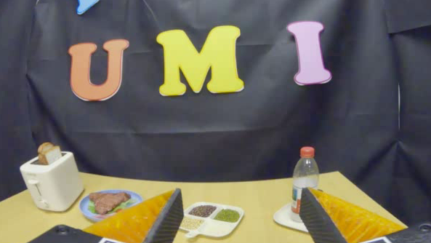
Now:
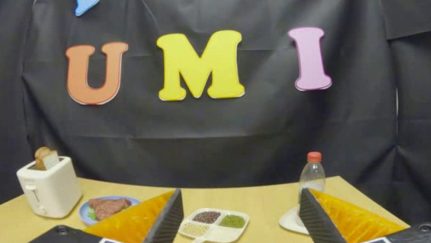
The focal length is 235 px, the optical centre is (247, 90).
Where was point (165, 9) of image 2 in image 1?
[164, 6]
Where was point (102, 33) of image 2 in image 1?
[104, 31]
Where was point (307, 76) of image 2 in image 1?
[306, 71]
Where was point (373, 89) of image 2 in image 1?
[374, 84]
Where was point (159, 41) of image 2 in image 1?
[159, 38]
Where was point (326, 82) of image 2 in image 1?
[326, 76]
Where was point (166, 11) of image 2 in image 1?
[165, 8]
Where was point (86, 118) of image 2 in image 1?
[89, 114]
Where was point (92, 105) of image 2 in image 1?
[95, 102]
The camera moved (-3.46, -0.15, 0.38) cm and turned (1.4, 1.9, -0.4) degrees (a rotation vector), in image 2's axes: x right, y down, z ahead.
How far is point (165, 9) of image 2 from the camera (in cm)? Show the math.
Same point in image 1: (164, 6)
Lens distortion: too large to triangulate
Depth by eye ≈ 90.2 cm
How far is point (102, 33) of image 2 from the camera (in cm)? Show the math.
Same point in image 1: (104, 31)
Lens distortion: too large to triangulate
Depth by eye ≈ 86.7 cm
